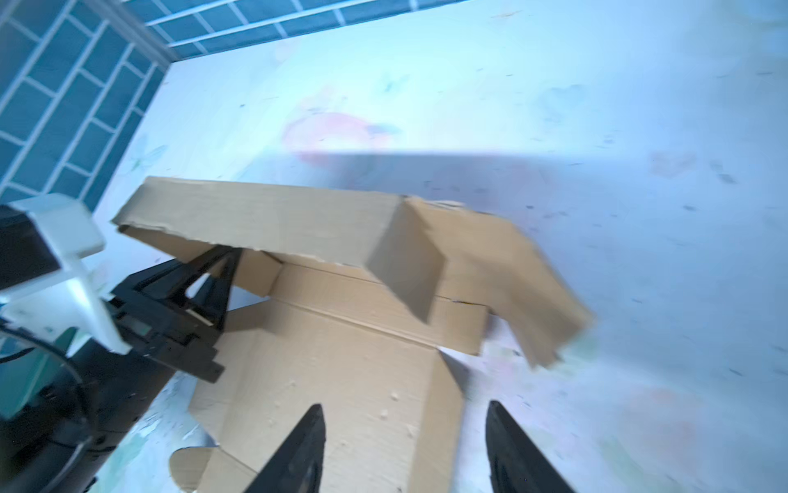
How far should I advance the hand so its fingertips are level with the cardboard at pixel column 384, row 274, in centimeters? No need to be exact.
3
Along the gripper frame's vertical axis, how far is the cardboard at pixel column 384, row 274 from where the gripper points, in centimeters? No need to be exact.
up 4
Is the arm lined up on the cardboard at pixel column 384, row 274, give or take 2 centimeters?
No
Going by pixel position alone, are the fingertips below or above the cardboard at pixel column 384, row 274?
Below
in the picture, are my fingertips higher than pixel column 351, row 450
Yes
